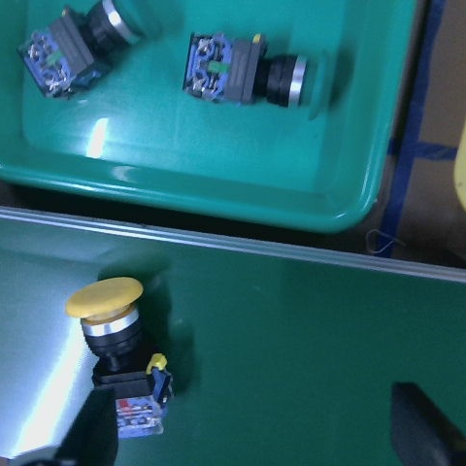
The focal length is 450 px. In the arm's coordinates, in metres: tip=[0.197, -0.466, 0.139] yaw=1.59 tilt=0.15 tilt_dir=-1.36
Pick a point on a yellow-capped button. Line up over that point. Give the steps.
Yellow-capped button: at (102, 300)
Going straight down, the gripper lands at: (261, 323)
Gap right in the image ≈ -0.075 m
Gap up in the image ≈ 0.019 m
Image right, in the arm's axes = (cos(yaw), sin(yaw)) = (cos(1.59), sin(1.59)) = (-0.019, 1.000)
Image up, in the arm's axes = (-sin(yaw), cos(yaw)) = (-1.000, -0.019)
Move = gap right * image right + gap up * image up = -0.075 * (-0.019, 1.000) + 0.019 * (-1.000, -0.019) = (-0.018, -0.075) m
Target = tip + move = (0.197, -0.466) + (-0.018, -0.075) = (0.179, -0.541) m
Distance to move = sqrt((-0.018)^2 + (-0.075)^2) = 0.077 m
Lined up before moving (within 0.02 m)? 0.077 >= 0.02, so no
